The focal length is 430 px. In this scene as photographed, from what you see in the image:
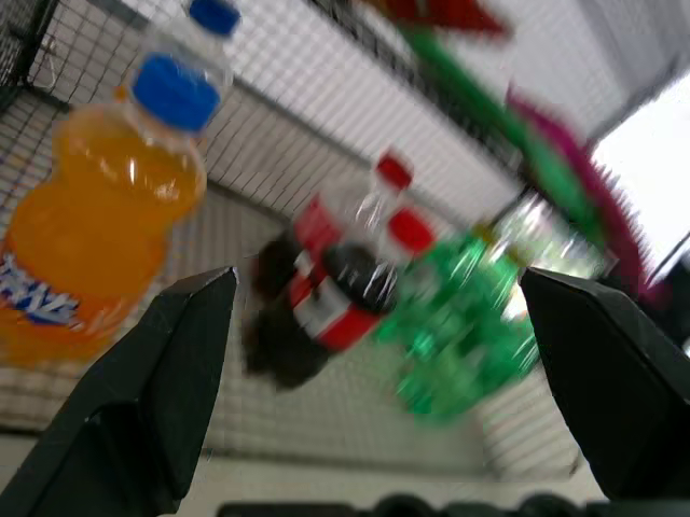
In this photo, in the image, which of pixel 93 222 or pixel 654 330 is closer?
pixel 654 330

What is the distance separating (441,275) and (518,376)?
10.3 centimetres

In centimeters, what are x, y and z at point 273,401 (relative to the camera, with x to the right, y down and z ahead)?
(-5.1, 10.1, 30.2)

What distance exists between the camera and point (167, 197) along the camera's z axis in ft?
0.524

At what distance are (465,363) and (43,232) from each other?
311 millimetres

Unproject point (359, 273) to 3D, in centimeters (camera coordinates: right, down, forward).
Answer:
(0.8, 0.7, 24.4)

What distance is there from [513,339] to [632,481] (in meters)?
0.283

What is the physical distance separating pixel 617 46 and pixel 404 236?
432mm

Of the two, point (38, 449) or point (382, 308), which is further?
point (382, 308)

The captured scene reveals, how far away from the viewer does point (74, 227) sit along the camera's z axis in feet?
0.507

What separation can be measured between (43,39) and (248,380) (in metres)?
0.281

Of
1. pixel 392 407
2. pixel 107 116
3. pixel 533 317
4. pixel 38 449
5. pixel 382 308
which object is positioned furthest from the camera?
pixel 392 407

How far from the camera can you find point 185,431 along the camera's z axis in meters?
0.072

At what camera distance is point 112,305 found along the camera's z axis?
183mm

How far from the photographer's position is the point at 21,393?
0.199 meters

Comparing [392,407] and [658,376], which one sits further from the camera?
[392,407]

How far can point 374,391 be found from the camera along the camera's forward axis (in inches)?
15.21

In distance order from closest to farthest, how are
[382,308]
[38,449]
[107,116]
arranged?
[38,449] < [107,116] < [382,308]

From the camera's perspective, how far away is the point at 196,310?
0.259 ft

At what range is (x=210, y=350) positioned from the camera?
0.282 feet

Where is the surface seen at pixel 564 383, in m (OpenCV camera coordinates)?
(0.045, 0.025, 0.086)

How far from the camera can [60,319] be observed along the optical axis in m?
0.176
